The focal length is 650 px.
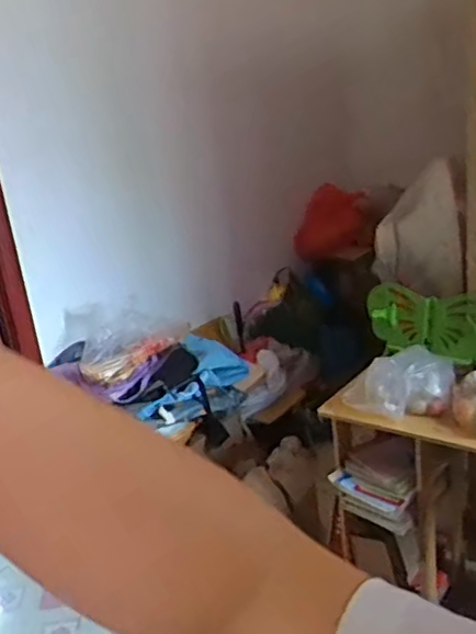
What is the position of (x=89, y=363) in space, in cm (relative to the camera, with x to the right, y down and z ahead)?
(-53.9, 17.0, 236.1)

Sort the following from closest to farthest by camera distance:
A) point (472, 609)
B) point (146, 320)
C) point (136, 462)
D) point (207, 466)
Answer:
point (136, 462) < point (207, 466) < point (472, 609) < point (146, 320)

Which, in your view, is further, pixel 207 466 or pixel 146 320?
pixel 146 320

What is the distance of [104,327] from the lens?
2.406m

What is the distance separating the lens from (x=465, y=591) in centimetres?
201.5

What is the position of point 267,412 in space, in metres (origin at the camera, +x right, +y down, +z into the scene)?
(0.127, 0.423, 2.865)

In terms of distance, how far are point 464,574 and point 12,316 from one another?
67.64 inches

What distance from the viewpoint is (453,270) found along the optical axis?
212.8 cm

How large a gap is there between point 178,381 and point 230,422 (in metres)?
0.319

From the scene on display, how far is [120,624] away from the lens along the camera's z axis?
0.814 ft

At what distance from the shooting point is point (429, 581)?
5.984 ft

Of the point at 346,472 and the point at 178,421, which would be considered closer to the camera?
the point at 346,472

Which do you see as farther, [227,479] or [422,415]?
[422,415]

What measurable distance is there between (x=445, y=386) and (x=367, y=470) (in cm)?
32.8

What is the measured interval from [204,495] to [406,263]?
2.169 metres

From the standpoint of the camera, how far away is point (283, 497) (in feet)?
7.136

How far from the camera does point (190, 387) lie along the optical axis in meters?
2.238

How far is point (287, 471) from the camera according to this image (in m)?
2.135

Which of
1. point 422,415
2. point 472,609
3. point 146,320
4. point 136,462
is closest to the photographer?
point 136,462

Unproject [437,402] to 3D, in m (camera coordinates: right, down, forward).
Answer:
(0.508, 0.217, 1.663)

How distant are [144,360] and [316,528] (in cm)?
83.7

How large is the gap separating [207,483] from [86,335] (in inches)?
86.29

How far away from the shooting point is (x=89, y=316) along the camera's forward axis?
2374mm
